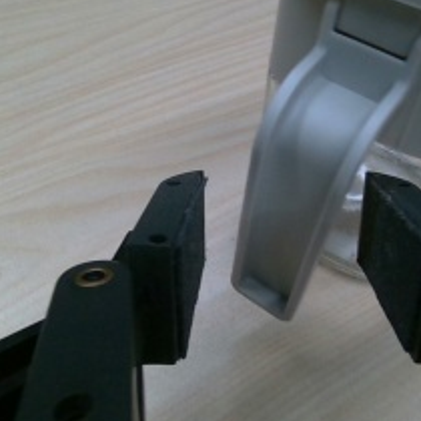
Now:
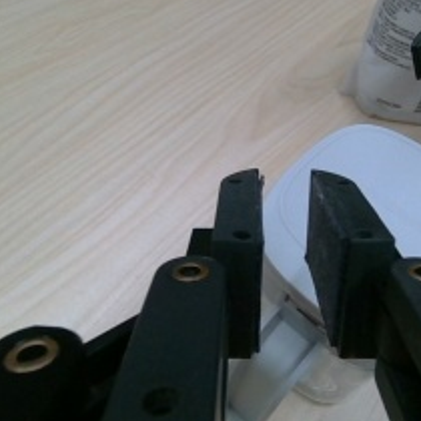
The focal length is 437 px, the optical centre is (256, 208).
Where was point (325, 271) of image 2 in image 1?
on the gripper
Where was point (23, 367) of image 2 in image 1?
on the gripper
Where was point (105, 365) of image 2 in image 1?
on the gripper
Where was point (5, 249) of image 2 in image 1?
[183, 98]
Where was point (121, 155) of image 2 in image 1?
hidden
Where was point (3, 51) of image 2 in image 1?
out of view
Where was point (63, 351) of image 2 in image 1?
on the gripper
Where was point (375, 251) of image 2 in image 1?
on the gripper
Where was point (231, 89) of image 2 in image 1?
out of view
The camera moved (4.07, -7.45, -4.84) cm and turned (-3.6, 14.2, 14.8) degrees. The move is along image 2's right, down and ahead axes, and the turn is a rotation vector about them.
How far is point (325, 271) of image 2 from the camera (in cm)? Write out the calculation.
Match in image 1: it moves with the camera, so can't triangulate
Depth by eye ≈ 9.1 cm
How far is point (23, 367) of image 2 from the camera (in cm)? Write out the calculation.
Match in image 1: it moves with the camera, so can't triangulate
Depth by eye ≈ 5.7 cm
